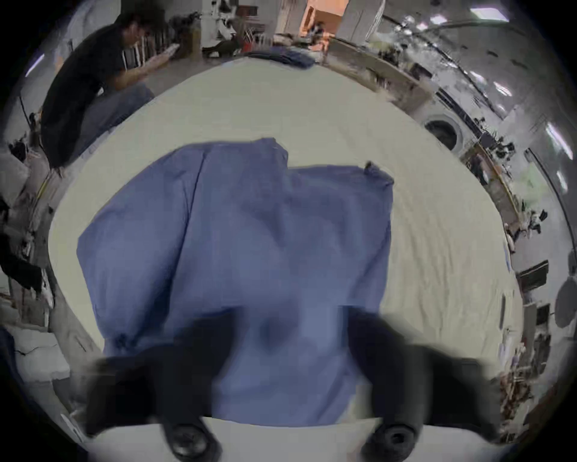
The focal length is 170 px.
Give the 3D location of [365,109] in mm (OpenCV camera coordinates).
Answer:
(247, -396, 426)

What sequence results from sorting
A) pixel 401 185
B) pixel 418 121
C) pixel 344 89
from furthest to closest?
pixel 418 121
pixel 344 89
pixel 401 185

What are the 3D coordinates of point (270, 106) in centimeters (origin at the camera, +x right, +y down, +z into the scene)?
(-3.9, -26.6, 29.9)

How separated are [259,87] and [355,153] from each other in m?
0.294

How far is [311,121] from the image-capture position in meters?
0.305

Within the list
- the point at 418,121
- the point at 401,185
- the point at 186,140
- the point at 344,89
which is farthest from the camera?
the point at 418,121

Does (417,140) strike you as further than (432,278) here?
Yes

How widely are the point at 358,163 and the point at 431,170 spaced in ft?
1.137

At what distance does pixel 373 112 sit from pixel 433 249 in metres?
0.467

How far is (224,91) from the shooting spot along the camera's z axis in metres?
0.297

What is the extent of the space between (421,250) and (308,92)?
470mm

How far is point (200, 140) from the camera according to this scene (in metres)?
0.227

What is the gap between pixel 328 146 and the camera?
28.4 centimetres

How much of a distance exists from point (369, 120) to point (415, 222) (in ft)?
1.053

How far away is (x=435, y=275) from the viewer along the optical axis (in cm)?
24.4

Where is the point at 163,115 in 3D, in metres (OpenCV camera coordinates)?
(-0.256, -0.238, 0.234)

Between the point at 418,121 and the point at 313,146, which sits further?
the point at 418,121

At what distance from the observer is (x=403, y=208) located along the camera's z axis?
0.277m

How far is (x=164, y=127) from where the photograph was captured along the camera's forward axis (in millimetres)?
223

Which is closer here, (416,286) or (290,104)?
(416,286)

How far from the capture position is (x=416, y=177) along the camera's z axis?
1.108ft

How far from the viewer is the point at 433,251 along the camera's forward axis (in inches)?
10.34

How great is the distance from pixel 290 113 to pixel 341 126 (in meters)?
0.119
